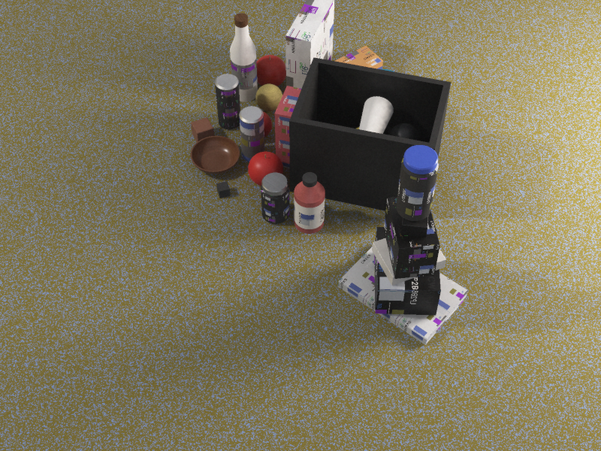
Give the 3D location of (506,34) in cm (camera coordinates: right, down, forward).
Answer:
(52.8, -49.0, 247.5)

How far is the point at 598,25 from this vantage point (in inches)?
98.28

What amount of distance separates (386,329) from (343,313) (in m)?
0.092

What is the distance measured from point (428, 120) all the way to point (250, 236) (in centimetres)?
46.8

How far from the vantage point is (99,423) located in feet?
5.860

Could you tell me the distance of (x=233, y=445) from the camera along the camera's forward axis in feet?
5.773

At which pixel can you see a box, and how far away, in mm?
(309, 39), 2160 mm

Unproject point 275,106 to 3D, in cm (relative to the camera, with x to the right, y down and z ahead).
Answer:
(-5.9, -27.9, 226.3)

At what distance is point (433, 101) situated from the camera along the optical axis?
2.078m

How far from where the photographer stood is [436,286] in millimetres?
1852

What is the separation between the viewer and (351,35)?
246.9 centimetres

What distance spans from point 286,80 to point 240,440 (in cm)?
89.5

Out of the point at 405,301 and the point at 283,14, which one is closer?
the point at 405,301

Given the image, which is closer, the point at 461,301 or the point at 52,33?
the point at 461,301

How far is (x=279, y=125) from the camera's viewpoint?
208.4cm

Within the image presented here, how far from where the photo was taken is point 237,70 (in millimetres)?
2241

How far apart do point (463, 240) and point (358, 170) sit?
0.271 metres

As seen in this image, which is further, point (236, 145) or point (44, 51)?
point (44, 51)
